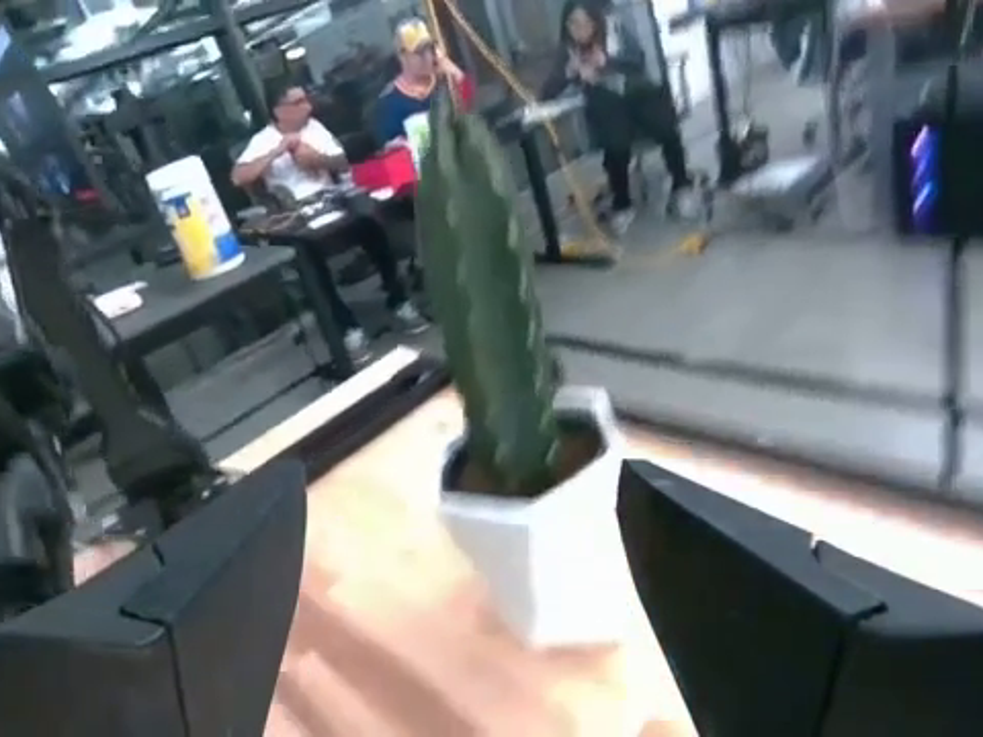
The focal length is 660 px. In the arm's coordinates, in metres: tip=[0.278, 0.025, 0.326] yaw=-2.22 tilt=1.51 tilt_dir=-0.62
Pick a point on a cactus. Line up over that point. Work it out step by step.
Cactus: pixel (476, 258)
Going straight down, the gripper lands: below the picture
Error right in the picture ≈ 0.011 m
Error up in the picture ≈ 0.288 m
Picture right, in the arm's axes = (cos(yaw), sin(yaw)) = (cos(-2.22), sin(-2.22)) = (-0.605, -0.797)
Picture up, in the arm's axes = (-sin(yaw), cos(yaw)) = (0.797, -0.605)
Move = error right × picture right + error up × picture up = 0.011 × (-0.605, -0.797) + 0.288 × (0.797, -0.605) = (0.223, -0.183) m
Goal = tip + move = (0.278, 0.025) + (0.223, -0.183) = (0.501, -0.158) m
Distance to move = √(0.223² + (-0.183)²) = 0.288 m
Lined up already (within 0.02 m)? 0.288 ≥ 0.02, so no
